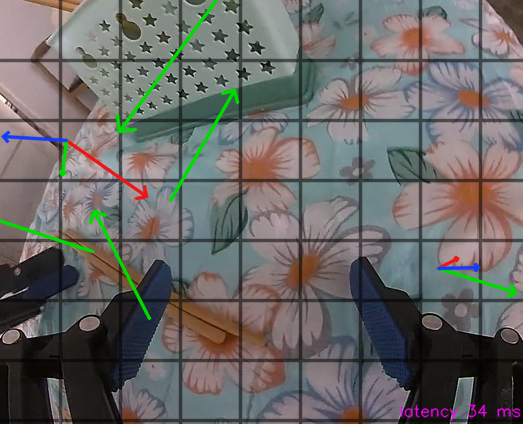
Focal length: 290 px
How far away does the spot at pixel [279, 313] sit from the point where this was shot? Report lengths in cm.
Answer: 12.6 cm.
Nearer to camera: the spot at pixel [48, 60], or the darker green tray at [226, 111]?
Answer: The darker green tray at [226, 111].
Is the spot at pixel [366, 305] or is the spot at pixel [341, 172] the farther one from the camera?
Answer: The spot at pixel [341, 172].
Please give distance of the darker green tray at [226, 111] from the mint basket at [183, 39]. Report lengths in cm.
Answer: 6.6 cm.
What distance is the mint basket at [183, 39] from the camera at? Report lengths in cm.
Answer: 15.9 cm.
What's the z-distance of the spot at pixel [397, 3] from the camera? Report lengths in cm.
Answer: 17.4 cm.
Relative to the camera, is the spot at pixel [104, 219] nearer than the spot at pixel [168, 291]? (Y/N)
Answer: N.
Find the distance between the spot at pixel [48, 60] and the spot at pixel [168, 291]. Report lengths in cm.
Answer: 168.9 cm.
